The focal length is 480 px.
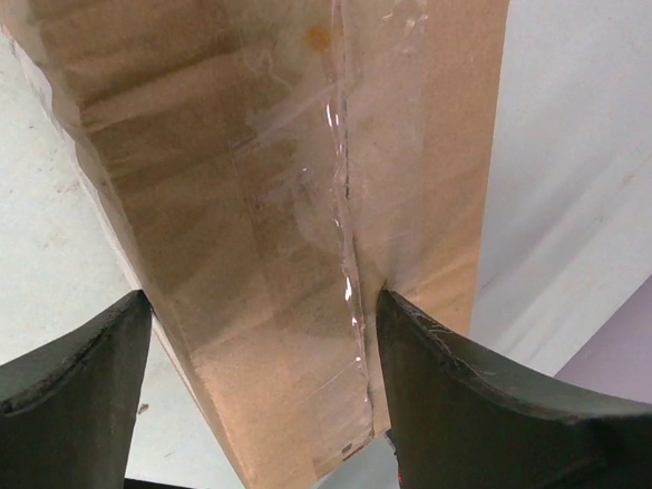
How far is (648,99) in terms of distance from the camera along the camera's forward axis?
419mm

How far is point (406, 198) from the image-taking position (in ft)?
0.395

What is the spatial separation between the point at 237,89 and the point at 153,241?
0.033 meters

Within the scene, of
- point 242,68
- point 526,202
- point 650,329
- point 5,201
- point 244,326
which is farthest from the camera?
point 650,329

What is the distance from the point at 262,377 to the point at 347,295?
0.100 feet

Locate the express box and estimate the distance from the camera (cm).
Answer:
(264, 199), 9.9 cm

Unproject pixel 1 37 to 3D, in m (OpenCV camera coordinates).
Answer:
(-0.109, -0.070, 0.148)

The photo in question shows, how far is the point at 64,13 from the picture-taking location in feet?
0.225

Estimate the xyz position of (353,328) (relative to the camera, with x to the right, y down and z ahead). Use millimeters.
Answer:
(7, 23, 132)

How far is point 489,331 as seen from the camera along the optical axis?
48.1cm

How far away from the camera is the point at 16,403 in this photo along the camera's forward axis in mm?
65

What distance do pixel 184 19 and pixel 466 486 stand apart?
0.091m

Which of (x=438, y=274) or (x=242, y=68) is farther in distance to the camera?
(x=438, y=274)

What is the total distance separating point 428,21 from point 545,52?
255 mm

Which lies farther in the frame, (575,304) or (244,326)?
(575,304)

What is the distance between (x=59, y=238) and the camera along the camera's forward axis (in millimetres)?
193

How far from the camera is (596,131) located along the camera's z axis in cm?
40.0

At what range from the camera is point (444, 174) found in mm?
123
